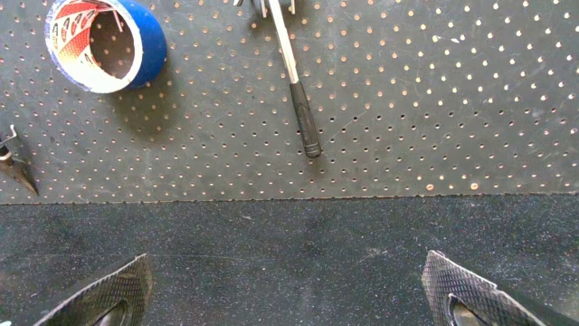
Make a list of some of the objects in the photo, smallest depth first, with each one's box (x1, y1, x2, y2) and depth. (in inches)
blue tape roll: [45, 0, 166, 93], 10.9 in
black perforated board: [0, 0, 579, 203], 12.4 in

